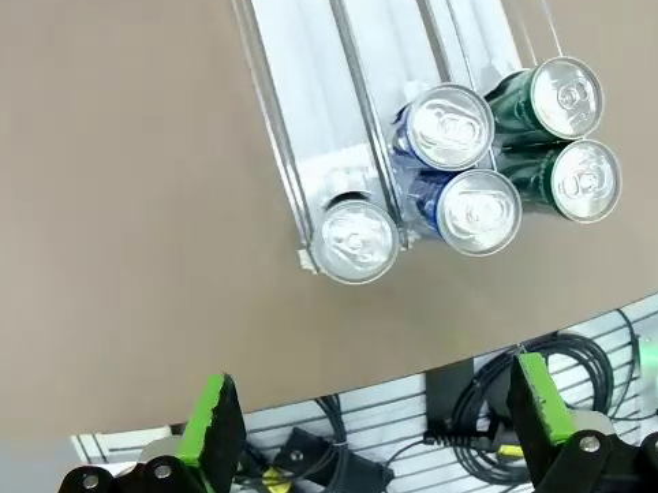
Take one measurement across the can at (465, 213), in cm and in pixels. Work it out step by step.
True size ≈ 4.7 cm
Endpoints: (465, 172), (465, 253)
Apparent size = 253 − 172 = 81 px
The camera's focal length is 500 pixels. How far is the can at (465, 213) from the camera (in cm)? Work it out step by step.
Depth = focal length × true size ÷ apparent size = 500 × 4.7 ÷ 81 = 29.0 cm
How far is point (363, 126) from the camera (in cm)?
40.9
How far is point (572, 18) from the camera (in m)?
0.40
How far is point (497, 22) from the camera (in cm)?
39.9
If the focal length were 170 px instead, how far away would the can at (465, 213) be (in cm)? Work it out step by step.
Depth = focal length × true size ÷ apparent size = 170 × 4.7 ÷ 81 = 9.9 cm
